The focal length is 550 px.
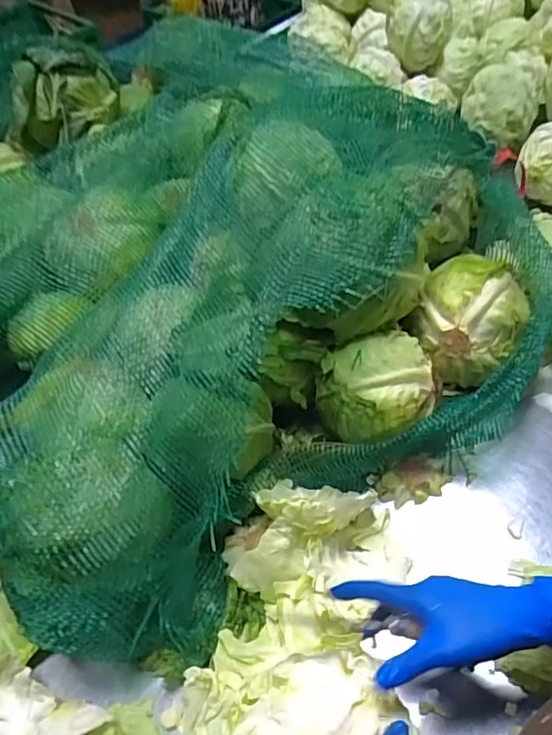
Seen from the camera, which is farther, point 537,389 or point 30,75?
point 30,75

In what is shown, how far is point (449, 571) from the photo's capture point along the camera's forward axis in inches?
20.55

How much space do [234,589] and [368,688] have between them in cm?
20.0

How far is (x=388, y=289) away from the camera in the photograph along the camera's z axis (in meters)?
0.537

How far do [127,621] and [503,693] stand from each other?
341mm

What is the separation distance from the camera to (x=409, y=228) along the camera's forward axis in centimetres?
54.9

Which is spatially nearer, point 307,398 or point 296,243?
point 296,243

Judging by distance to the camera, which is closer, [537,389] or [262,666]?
[262,666]

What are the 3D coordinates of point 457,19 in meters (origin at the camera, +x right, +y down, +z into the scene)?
(0.372, -0.654, 1.252)

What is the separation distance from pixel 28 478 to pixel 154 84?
2.378 ft

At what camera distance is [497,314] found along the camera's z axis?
58.4 centimetres

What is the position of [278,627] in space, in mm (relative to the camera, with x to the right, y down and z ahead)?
(2, 249, 491)

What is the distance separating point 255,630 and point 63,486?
215 millimetres

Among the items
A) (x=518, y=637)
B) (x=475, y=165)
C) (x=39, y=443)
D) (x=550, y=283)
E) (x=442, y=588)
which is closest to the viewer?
(x=518, y=637)

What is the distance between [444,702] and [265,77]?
0.917 m

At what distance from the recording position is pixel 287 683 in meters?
0.361

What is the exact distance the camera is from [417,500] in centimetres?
58.0

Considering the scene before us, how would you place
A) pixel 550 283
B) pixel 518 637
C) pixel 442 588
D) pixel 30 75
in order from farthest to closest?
pixel 30 75, pixel 550 283, pixel 442 588, pixel 518 637

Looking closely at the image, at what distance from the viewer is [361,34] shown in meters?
1.240

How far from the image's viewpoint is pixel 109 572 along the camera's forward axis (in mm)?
466

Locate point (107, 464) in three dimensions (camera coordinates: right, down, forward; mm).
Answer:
(-147, 93, 513)

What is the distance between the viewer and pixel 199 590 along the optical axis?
20.81 inches

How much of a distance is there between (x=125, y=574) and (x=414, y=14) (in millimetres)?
1027
